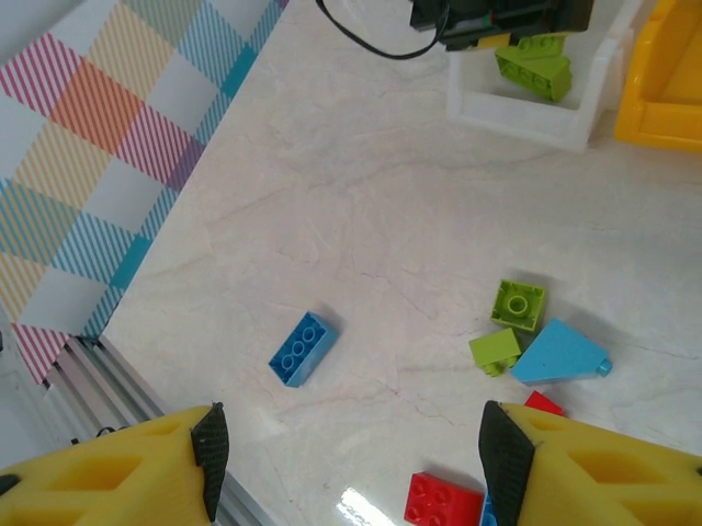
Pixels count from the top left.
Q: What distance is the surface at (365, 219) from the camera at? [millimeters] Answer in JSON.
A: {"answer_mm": 427}
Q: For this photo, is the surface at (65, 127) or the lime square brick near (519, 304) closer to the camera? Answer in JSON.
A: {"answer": "lime square brick near (519, 304)"}
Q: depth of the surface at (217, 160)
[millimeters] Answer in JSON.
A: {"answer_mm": 591}
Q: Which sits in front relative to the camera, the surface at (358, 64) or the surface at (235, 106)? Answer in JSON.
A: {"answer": "surface at (358, 64)"}
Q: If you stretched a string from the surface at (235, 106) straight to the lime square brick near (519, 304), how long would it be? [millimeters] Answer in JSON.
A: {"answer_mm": 485}
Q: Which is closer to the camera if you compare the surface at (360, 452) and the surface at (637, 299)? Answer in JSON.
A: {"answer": "surface at (637, 299)"}
